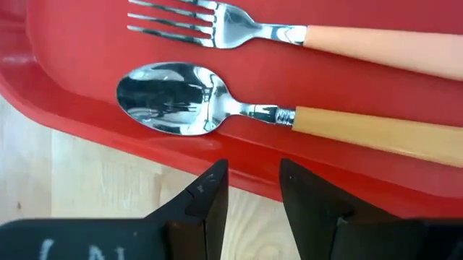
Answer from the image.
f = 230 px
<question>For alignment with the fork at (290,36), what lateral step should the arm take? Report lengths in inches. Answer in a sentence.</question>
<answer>I need to move sideways to line up with the fork at (290,36), and the move is 0.8 inches to the right.</answer>
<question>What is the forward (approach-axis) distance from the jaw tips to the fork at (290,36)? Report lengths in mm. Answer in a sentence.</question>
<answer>In the gripper's forward direction, the gap from the tips to the fork at (290,36) measures 38 millimeters.</answer>
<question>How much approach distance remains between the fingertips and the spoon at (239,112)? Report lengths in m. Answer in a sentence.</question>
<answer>The along-axis distance from the fingertips to the spoon at (239,112) works out to 0.039 meters.</answer>
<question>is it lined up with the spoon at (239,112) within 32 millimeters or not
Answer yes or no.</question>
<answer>yes</answer>
